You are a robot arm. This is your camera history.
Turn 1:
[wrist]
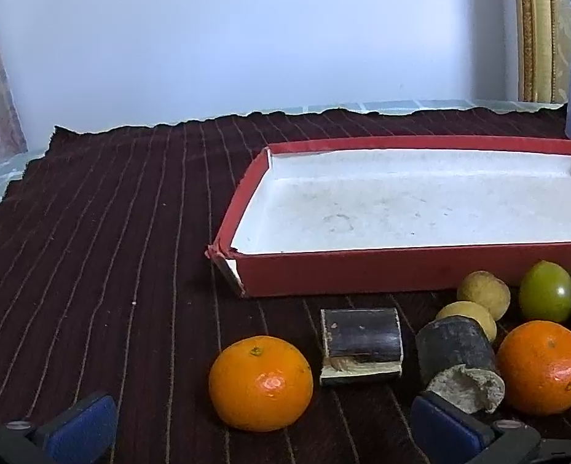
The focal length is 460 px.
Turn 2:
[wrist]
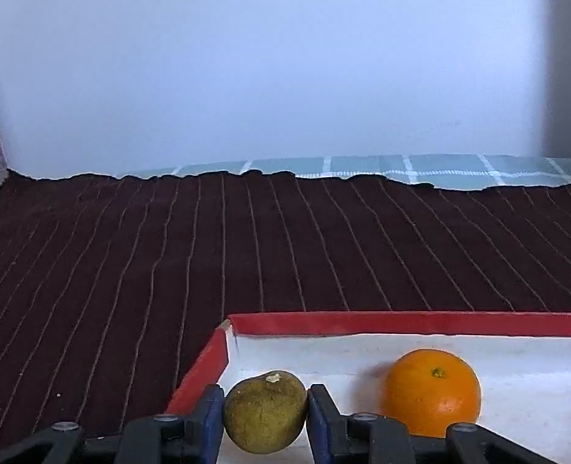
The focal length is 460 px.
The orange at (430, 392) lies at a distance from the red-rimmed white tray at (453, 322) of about 2 inches.
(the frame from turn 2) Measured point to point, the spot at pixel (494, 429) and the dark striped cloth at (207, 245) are 10 inches apart.
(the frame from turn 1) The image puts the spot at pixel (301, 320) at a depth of 9 inches.
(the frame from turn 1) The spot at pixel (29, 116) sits 41 inches from the camera.
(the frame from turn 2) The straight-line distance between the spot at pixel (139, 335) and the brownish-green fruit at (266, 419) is 6 inches.
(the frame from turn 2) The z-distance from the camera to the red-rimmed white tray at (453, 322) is 8 inches.
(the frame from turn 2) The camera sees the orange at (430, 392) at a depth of 6 inches.
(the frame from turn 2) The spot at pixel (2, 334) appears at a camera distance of 10 inches.
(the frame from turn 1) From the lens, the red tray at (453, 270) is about 9 inches away.
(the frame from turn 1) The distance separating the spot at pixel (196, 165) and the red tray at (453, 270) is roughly 13 inches.
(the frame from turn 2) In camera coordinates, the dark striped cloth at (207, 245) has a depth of 14 inches.
